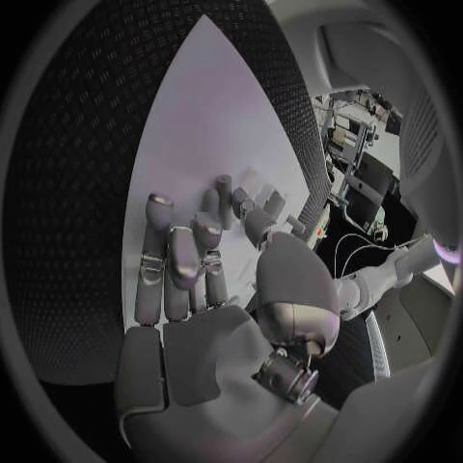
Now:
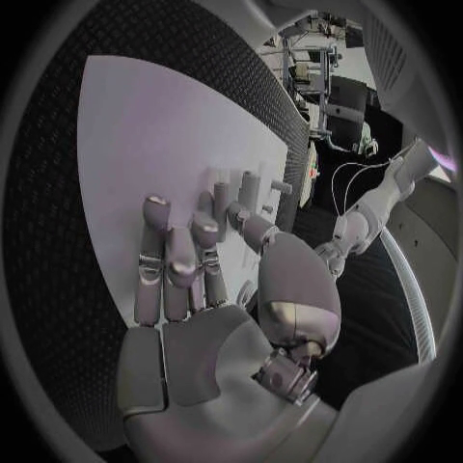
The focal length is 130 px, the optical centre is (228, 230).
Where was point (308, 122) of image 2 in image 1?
[331, 182]
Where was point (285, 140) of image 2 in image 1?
[309, 185]
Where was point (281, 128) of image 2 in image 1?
[308, 172]
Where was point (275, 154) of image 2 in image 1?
[297, 193]
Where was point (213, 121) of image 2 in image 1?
[262, 129]
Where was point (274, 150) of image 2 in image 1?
[297, 189]
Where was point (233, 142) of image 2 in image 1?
[270, 157]
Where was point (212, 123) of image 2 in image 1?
[261, 131]
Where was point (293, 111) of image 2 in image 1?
[322, 164]
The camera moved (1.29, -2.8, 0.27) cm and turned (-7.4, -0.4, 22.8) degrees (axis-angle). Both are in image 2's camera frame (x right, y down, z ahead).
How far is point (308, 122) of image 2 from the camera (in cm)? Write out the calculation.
Same point in image 1: (331, 182)
Lens distortion: too large to triangulate
Depth ≈ 40.7 cm
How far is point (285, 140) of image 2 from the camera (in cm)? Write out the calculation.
Same point in image 1: (309, 185)
Lens distortion: too large to triangulate
Depth ≈ 28.3 cm
